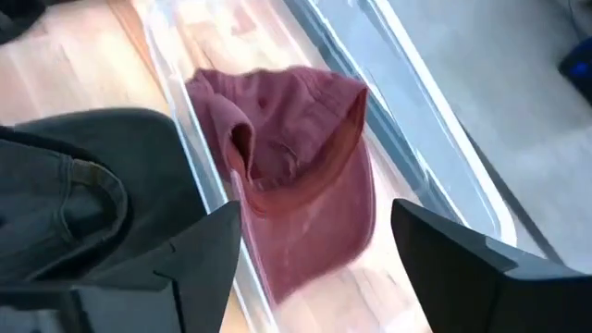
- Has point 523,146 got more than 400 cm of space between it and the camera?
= no
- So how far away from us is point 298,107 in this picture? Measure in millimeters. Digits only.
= 244
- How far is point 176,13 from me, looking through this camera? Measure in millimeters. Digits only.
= 362
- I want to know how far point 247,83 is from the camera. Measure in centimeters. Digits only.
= 25.2
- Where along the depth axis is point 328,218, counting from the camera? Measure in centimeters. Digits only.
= 26.3
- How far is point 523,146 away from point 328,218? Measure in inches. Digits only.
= 74.7
